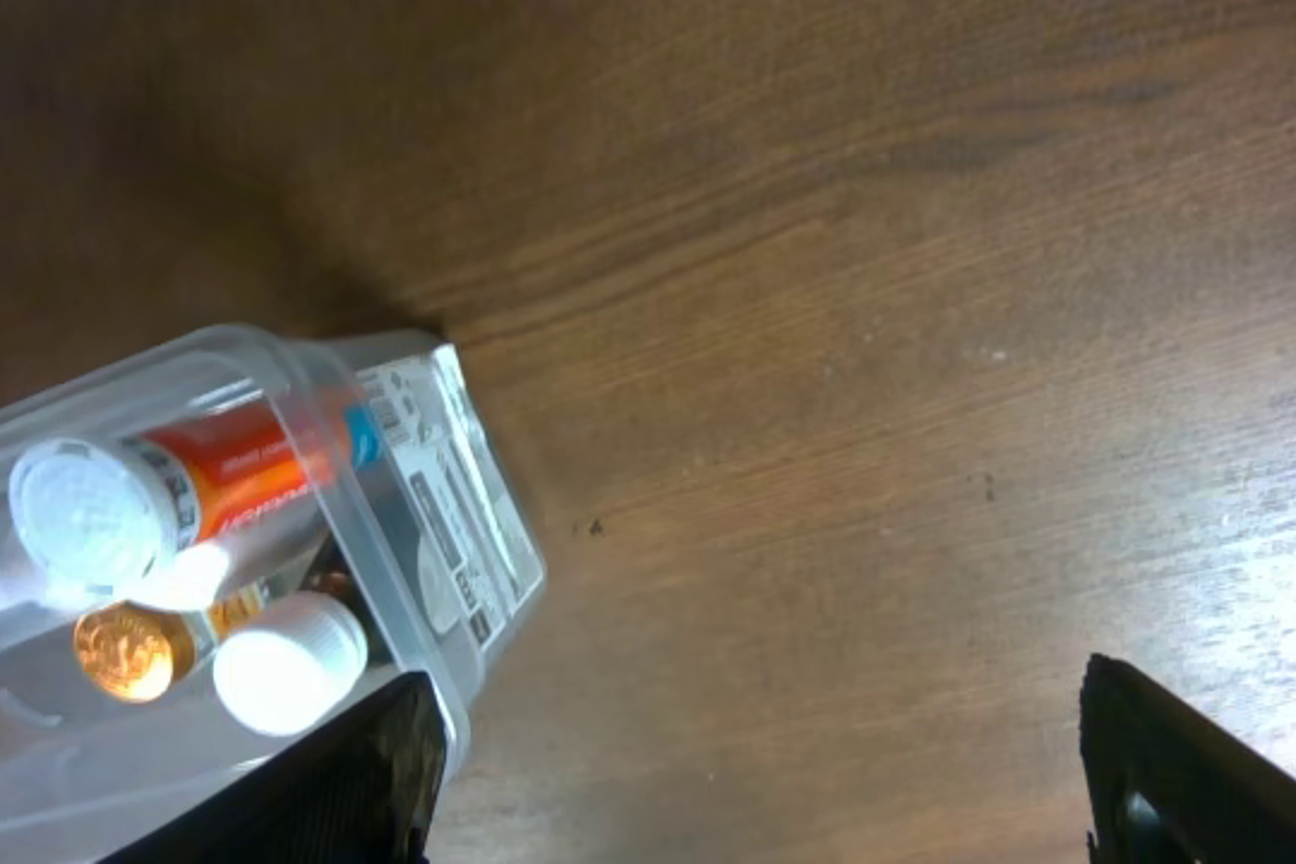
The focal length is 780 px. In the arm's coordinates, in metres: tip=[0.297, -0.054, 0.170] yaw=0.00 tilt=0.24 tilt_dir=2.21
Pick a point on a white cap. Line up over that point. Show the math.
White cap: pixel (291, 661)
Going straight down, the gripper lands at: (809, 412)
Gap right in the image ~ -0.116 m
Gap up in the image ~ -0.042 m
Image right, in the arm's axes = (cos(yaw), sin(yaw)) = (cos(0.00), sin(0.00)) = (1.000, 0.000)
Image up, in the arm's axes = (-sin(yaw), cos(yaw)) = (0.000, 1.000)
Move = gap right * image right + gap up * image up = -0.116 * (1.000, 0.000) + (-0.042) * (0.000, 1.000) = (-0.116, -0.042) m
Goal = tip + move = (0.297, -0.054) + (-0.116, -0.042) = (0.181, -0.096) m
Distance to move = sqrt((-0.116)**2 + (-0.042)**2) = 0.123 m
Lined up before the move (within 0.02 m)? 0.123 >= 0.02, so no
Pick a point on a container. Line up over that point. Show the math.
Container: pixel (94, 764)
Going straight down, the gripper lands at: (809, 412)
Gap right in the image ~ -0.330 m
Gap up in the image ~ -0.184 m
Image right, in the arm's axes = (cos(yaw), sin(yaw)) = (cos(0.00), sin(0.00)) = (1.000, 0.000)
Image up, in the arm's axes = (-sin(yaw), cos(yaw)) = (0.000, 1.000)
Move = gap right * image right + gap up * image up = -0.330 * (1.000, 0.000) + (-0.184) * (0.000, 1.000) = (-0.330, -0.184) m
Goal = tip + move = (0.297, -0.054) + (-0.330, -0.184) = (-0.033, -0.238) m
Distance to move = sqrt((-0.330)**2 + (-0.184)**2) = 0.378 m
Lined up before the move (within 0.02 m)? 0.378 >= 0.02, so no
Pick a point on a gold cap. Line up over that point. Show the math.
Gold cap: pixel (138, 656)
Going straight down, the gripper lands at: (809, 412)
Gap right in the image ~ -0.227 m
Gap up in the image ~ -0.085 m
Image right, in the arm's axes = (cos(yaw), sin(yaw)) = (cos(0.00), sin(0.00)) = (1.000, 0.000)
Image up, in the arm's axes = (-sin(yaw), cos(yaw)) = (0.000, 1.000)
Move = gap right * image right + gap up * image up = -0.227 * (1.000, 0.000) + (-0.085) * (0.000, 1.000) = (-0.227, -0.085) m
Goal = tip + move = (0.297, -0.054) + (-0.227, -0.085) = (0.070, -0.139) m
Distance to move = sqrt((-0.227)**2 + (-0.085)**2) = 0.242 m
Lined up before the move (within 0.02 m)? 0.242 >= 0.02, so no
